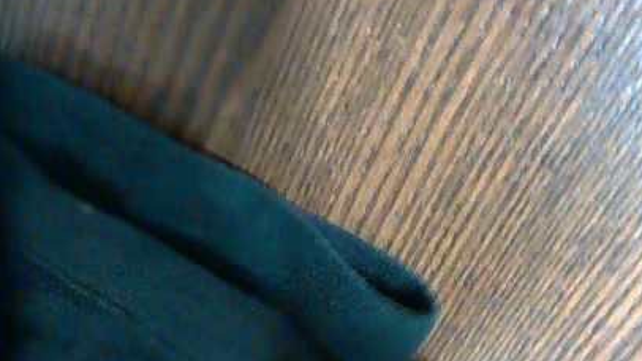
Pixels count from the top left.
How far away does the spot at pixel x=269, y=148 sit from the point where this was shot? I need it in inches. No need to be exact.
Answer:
roughly 4 inches
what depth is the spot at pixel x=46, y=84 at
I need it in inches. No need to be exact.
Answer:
roughly 4 inches
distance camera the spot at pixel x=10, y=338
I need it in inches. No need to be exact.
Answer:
roughly 5 inches
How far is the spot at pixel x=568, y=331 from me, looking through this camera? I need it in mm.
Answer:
roughly 84 millimetres
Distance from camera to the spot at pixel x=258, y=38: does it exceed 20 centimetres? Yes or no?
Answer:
no
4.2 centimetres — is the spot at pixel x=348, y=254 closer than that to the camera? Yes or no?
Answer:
no
